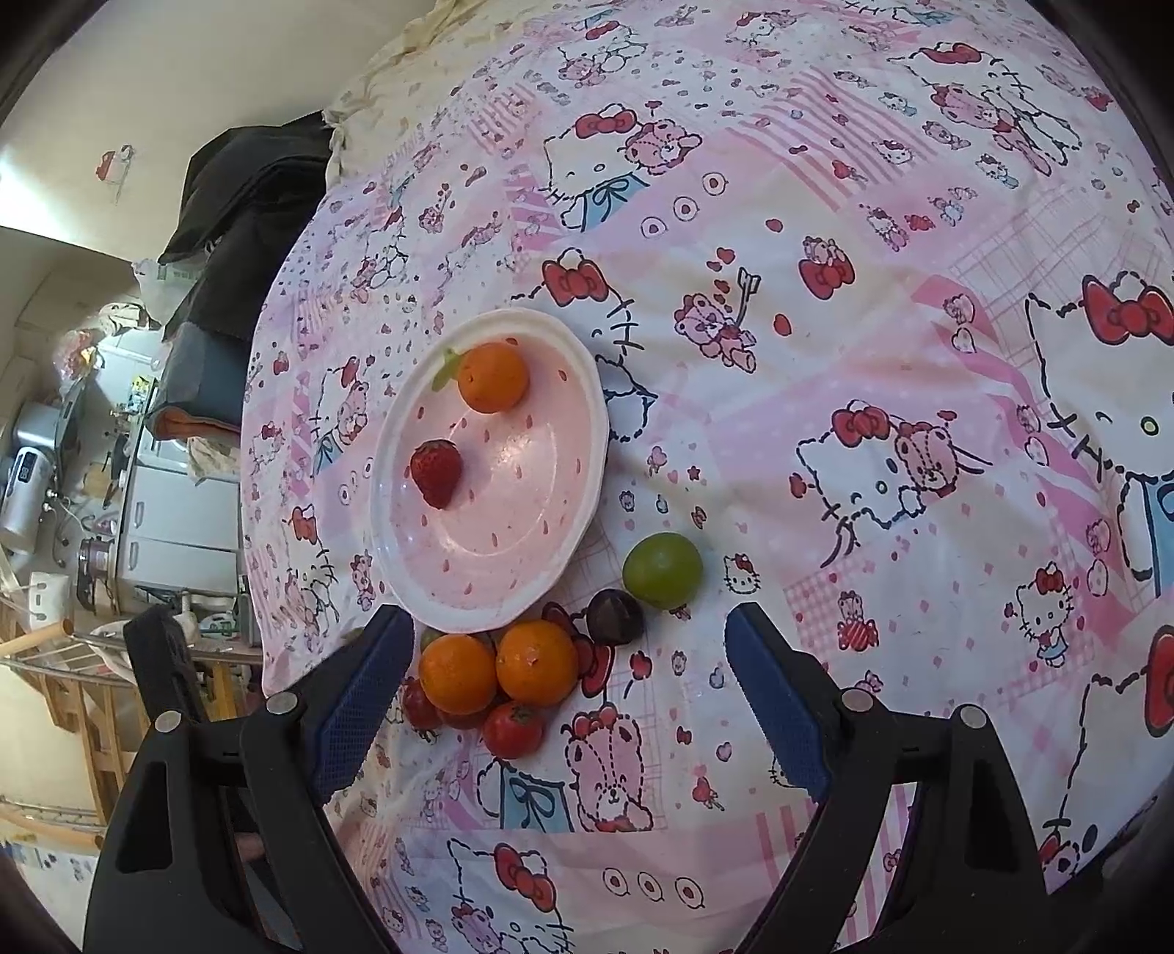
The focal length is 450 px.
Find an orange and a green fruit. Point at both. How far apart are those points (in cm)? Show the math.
Orange: pixel (458, 680), depth: about 20.4 cm
Green fruit: pixel (662, 568), depth: about 17.8 cm
Difference across the image: about 11.1 cm
Depth difference = 20.4 - 17.8 = 2.6 cm
Straight-line distance = sqrt(difference across the image^2 + depth difference^2) = sqrt(11.1^2 + 2.6^2) = 11.4 cm
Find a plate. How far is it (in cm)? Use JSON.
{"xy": [470, 564], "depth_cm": 27.8}
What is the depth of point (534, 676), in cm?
19.7
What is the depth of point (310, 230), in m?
0.553
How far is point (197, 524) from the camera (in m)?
1.949
